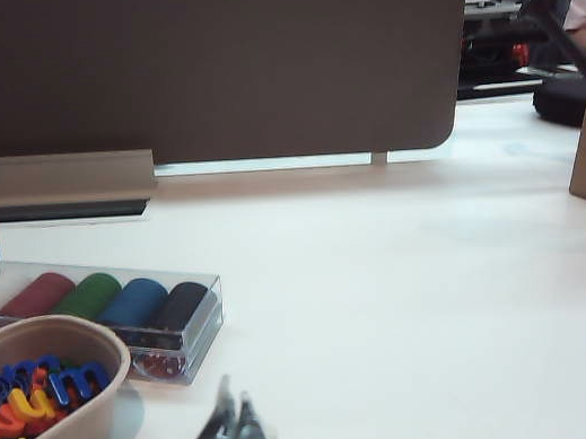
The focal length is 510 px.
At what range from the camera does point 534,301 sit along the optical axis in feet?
1.399

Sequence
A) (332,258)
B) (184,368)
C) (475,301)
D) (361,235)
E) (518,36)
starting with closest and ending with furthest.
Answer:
(184,368)
(475,301)
(332,258)
(361,235)
(518,36)

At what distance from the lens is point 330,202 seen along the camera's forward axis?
63.3cm

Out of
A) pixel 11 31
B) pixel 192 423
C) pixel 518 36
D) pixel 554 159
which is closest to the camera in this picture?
pixel 192 423

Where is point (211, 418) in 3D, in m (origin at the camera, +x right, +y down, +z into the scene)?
(-0.051, 0.125, 0.326)

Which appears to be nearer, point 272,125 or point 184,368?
point 184,368

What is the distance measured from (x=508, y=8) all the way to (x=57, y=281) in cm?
391.5

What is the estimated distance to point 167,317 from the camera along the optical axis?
35.8 centimetres

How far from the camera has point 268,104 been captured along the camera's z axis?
695 millimetres

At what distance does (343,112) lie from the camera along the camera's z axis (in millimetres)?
705

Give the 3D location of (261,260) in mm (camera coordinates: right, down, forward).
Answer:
(-31, 40, 509)

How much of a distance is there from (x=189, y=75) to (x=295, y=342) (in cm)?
42.3

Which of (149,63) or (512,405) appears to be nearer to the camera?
(512,405)

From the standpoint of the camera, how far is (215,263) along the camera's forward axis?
50.6 centimetres

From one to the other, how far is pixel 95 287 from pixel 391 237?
0.967 ft

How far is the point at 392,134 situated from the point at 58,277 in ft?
1.578

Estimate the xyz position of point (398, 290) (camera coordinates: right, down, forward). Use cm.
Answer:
(9.1, 6.2, 44.9)

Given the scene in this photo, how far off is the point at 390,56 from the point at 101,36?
373mm

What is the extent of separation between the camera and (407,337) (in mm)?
390

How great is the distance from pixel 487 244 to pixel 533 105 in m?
0.560

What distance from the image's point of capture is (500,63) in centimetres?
117.6

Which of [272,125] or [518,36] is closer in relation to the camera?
[272,125]

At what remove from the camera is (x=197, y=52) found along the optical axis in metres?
0.660
